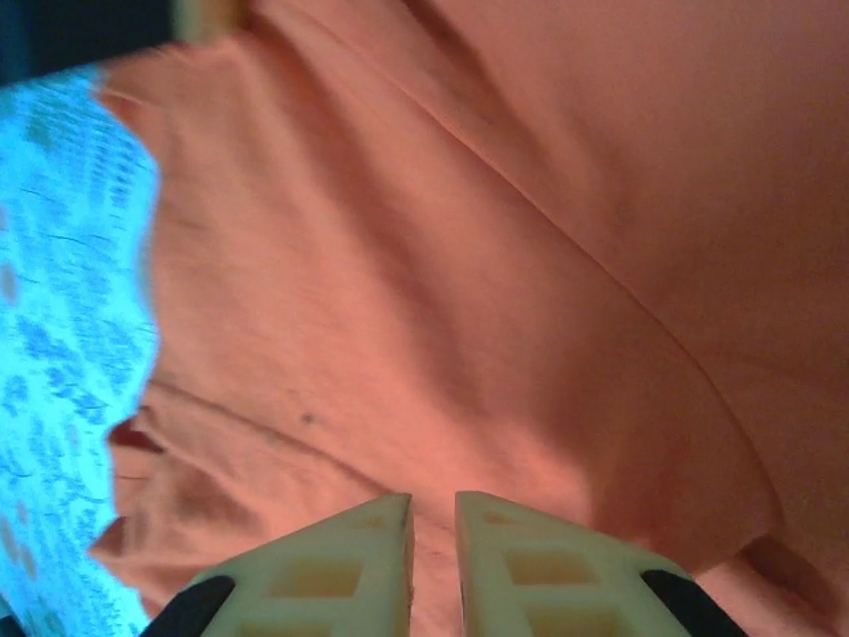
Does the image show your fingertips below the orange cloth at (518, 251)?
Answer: Yes.
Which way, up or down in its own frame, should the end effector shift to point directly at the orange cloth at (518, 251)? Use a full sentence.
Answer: In gripper coordinates, pointing straight at the orange cloth at (518, 251) requires the gripper to move up.
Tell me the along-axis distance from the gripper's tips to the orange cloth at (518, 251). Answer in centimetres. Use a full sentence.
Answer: Moving straight along its axis, the tool tip reaches the level of the orange cloth at (518, 251) after 3.5 cm.
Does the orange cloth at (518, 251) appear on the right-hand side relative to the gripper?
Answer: yes
